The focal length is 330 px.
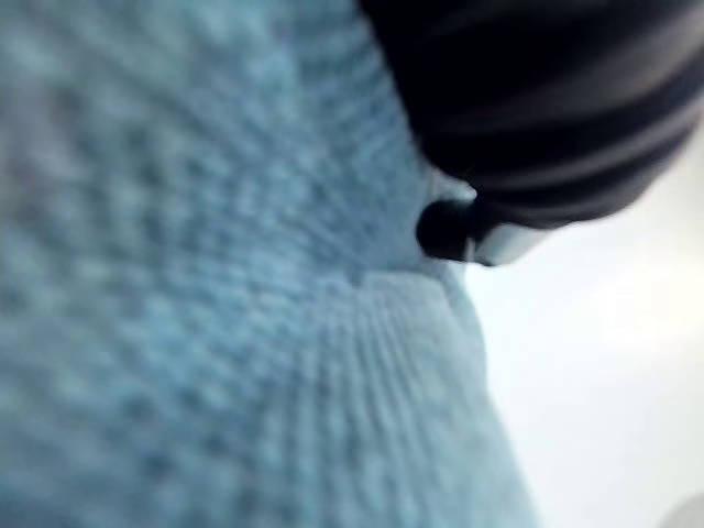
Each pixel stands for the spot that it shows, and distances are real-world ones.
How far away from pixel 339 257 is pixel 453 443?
0.043 m

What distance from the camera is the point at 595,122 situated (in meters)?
0.046

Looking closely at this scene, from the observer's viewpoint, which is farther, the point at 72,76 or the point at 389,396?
the point at 389,396

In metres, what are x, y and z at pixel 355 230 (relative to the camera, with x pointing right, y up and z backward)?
(-0.001, 0.009, -0.066)

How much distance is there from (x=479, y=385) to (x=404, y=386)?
0.031 meters

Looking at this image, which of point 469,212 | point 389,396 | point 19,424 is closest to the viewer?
point 19,424

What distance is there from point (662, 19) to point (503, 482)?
0.283 feet

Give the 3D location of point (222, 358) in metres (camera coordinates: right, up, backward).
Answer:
(-0.019, -0.012, -0.046)

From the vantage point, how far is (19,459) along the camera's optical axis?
0.033 meters

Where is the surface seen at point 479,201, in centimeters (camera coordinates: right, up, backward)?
(2.8, 1.7, -7.7)

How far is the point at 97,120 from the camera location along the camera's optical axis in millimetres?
39

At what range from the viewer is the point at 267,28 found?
0.043 m

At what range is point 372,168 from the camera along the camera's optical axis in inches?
2.52

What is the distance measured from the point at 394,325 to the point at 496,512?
62 millimetres

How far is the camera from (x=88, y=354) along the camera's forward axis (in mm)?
39

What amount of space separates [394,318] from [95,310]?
0.050 m

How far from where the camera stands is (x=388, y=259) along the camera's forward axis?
7.7 cm

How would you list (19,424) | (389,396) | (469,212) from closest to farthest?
1. (19,424)
2. (389,396)
3. (469,212)

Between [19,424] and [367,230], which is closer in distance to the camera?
[19,424]

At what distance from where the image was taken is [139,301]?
0.043m

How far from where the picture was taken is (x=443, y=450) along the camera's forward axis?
2.45 inches

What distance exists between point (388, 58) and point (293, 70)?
0.61 inches

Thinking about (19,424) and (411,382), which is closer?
(19,424)
